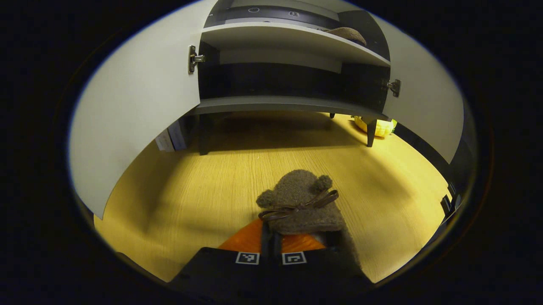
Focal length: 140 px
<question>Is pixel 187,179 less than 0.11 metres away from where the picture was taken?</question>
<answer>no</answer>
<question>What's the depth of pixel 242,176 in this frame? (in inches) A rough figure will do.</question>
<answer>~9 inches</answer>
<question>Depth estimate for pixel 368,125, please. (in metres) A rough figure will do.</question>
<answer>~0.31 metres</answer>
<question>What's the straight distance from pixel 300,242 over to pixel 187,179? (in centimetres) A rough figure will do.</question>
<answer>~23 centimetres</answer>
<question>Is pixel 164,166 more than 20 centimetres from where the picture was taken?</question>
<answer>yes</answer>
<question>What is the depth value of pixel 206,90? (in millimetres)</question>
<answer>~284 millimetres</answer>
